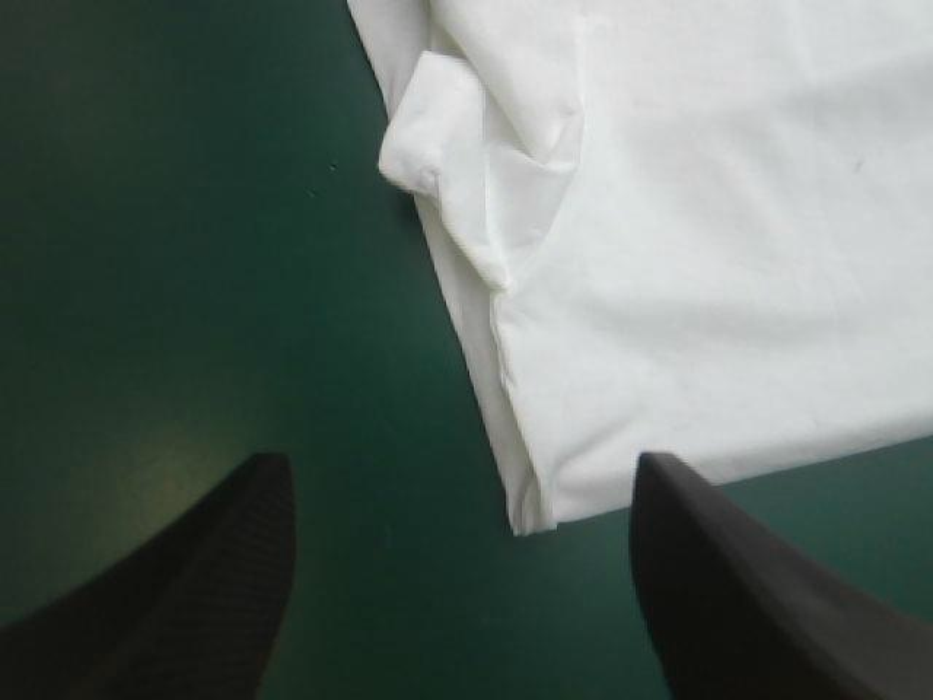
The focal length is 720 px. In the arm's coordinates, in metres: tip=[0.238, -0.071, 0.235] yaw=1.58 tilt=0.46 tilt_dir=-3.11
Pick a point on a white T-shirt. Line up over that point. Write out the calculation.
White T-shirt: at (675, 193)
Going straight down, the gripper lands at: (472, 432)
Gap right in the picture ~ 0.084 m
Gap up in the picture ~ 0.093 m
Picture right, in the arm's axes = (cos(yaw), sin(yaw)) = (cos(1.58), sin(1.58)) = (-0.009, 1.000)
Picture up, in the arm's axes = (-sin(yaw), cos(yaw)) = (-1.000, -0.009)
Move = gap right * picture right + gap up * picture up = 0.084 * (-0.009, 1.000) + 0.093 * (-1.000, -0.009) = (-0.094, 0.083) m
Goal = tip + move = (0.238, -0.071) + (-0.094, 0.083) = (0.144, 0.012) m
Distance to move = sqrt((-0.094)**2 + 0.083**2) = 0.125 m
Lined up already (within 0.02 m)? 0.125 >= 0.02, so no
